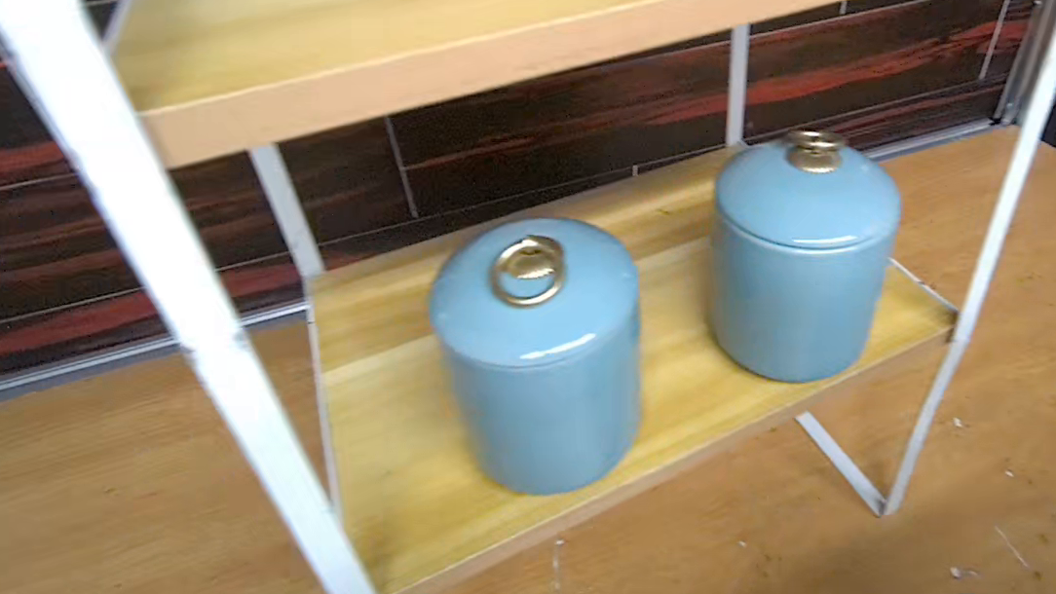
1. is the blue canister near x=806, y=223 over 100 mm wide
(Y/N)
N
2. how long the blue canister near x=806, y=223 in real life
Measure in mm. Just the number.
100
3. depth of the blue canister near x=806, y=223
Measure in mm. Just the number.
246
